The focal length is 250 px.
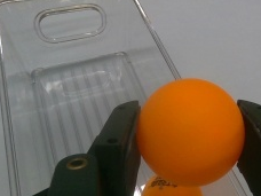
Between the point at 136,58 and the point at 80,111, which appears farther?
the point at 136,58

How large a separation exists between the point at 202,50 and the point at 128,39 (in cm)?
8.0

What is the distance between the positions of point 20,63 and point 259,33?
0.854 feet

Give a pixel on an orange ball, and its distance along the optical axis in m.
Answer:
(190, 130), 0.067 m

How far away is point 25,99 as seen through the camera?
0.229 m

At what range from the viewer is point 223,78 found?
0.805 ft

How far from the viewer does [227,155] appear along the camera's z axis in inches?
2.89

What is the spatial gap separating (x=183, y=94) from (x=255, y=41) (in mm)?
252

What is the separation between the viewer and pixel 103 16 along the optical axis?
0.726 ft

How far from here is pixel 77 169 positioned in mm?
69

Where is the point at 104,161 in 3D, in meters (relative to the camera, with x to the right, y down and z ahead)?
(-0.007, 0.018, 0.073)

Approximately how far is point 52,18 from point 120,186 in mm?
250

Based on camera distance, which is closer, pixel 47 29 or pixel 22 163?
pixel 22 163

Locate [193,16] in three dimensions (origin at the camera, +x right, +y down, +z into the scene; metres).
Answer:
(0.077, -0.098, 0.296)

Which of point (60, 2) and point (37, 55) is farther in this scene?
point (37, 55)

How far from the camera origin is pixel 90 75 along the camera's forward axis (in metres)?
0.245

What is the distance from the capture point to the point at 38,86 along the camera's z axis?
23.7 centimetres

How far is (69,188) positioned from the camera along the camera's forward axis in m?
0.061
